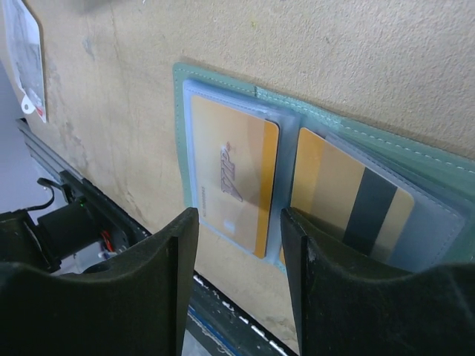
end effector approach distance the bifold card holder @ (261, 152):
0.6 in.
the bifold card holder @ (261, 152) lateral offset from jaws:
Right 0.4 in.
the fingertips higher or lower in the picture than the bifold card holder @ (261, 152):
Lower.
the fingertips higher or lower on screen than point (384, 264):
Higher.
